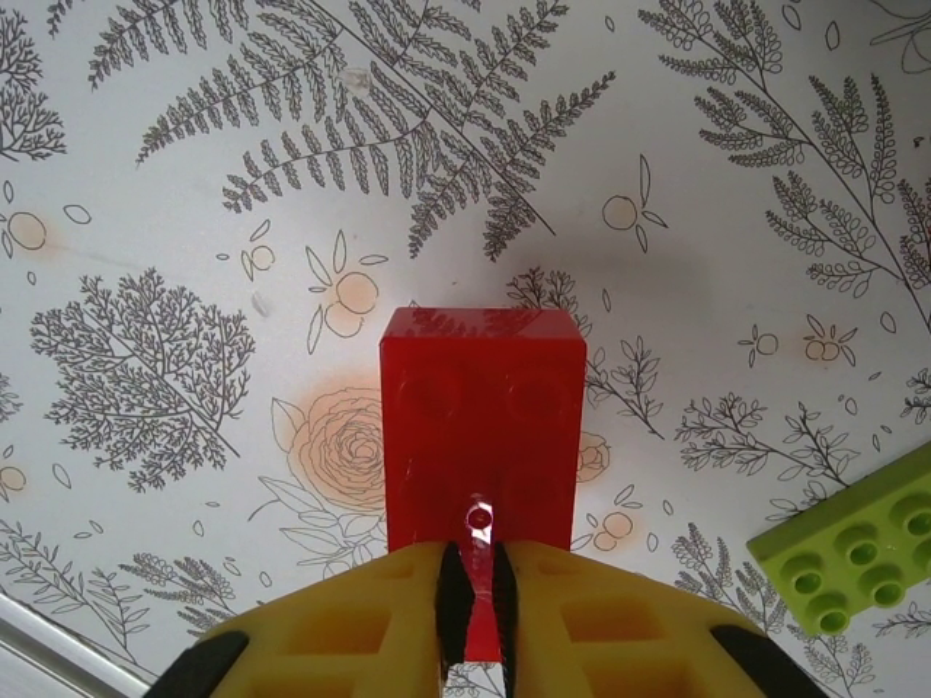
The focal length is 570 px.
[request] If a depth map placed the red brick at pixel column 483, row 423 at the distance where the green brick at pixel column 860, row 553 really is, would the mapped distance for the red brick at pixel column 483, row 423 be too low or too high?
[reply] too high
[request] Nudge the green brick at pixel column 860, row 553 a little leftward in the picture: are the red brick at pixel column 483, row 423 and the green brick at pixel column 860, row 553 then closer together or further apart?
[reply] closer together
[request] Reading the photo as a north-up map, which of the green brick at pixel column 860, row 553 or the red brick at pixel column 483, row 423 would you reach first when walking in from its northern edge?
[reply] the red brick
[request] If you cut the photo in half but wanted to keep the green brick at pixel column 860, row 553, which half would you throw away, right or left?
[reply] left
